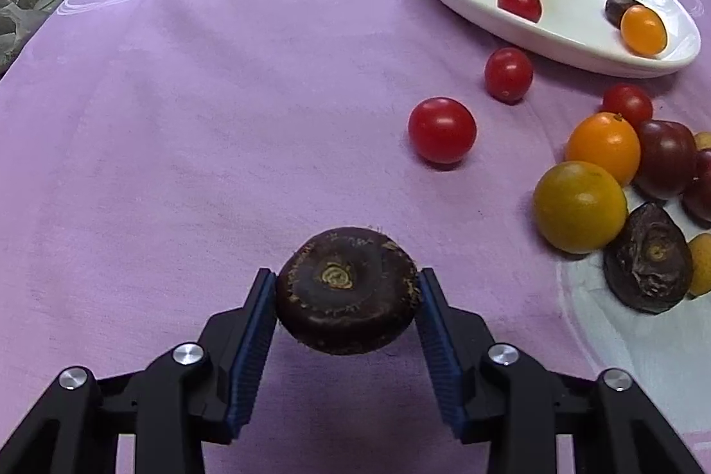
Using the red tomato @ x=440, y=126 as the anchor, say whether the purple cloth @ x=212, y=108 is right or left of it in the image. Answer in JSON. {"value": "left"}
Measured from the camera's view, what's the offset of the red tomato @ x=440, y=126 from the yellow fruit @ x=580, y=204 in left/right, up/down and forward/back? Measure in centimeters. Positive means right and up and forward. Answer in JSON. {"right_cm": -4.9, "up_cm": 3.2, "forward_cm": 3.2}
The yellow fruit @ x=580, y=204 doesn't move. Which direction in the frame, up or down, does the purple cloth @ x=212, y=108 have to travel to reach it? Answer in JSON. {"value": "down"}
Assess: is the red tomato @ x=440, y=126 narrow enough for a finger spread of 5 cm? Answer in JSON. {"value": true}
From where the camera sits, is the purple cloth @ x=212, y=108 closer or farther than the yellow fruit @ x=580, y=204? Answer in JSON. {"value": "farther"}
